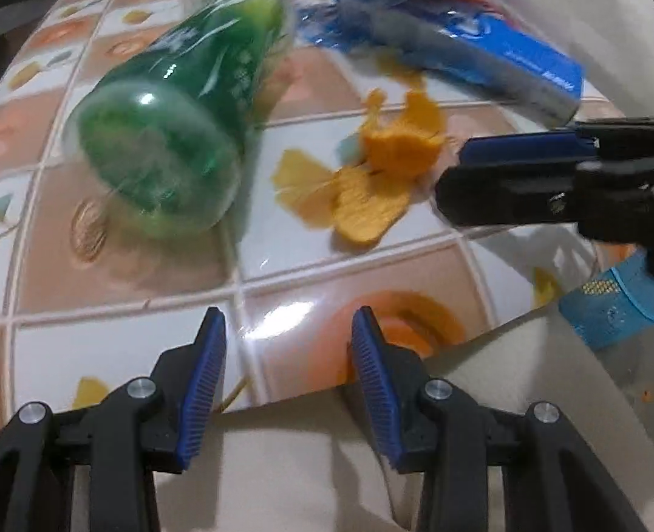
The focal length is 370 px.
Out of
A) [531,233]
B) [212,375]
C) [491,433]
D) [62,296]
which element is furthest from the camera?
[531,233]

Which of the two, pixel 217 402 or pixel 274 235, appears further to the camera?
pixel 274 235

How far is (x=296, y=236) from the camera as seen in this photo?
0.16 meters

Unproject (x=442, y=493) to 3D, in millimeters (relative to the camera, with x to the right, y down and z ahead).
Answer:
(22, 41, 57)

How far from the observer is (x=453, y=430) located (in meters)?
0.07

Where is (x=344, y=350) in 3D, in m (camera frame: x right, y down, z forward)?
(0.007, 0.031, 0.135)

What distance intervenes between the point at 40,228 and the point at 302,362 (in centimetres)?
13.6

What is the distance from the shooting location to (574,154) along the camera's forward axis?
0.383 ft

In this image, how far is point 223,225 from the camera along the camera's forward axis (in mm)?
156

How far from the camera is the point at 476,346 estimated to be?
147 mm

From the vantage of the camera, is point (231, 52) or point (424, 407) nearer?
point (424, 407)

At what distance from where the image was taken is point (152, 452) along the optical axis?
63mm

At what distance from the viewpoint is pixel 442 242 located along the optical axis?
163 mm

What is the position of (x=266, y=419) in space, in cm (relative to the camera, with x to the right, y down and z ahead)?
(-2.2, 6.0, 13.5)

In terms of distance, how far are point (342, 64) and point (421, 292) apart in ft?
0.60

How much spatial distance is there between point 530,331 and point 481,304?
0.03 metres

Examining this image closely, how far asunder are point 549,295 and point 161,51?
0.20 meters

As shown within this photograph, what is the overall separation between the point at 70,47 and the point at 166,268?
287mm

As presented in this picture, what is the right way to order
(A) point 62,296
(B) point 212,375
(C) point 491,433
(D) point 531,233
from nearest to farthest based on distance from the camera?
(C) point 491,433 → (B) point 212,375 → (A) point 62,296 → (D) point 531,233

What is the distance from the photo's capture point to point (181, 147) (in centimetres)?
10.9

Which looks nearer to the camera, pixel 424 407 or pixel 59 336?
pixel 424 407

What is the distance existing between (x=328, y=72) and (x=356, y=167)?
104mm

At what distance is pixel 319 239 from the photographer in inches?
6.19
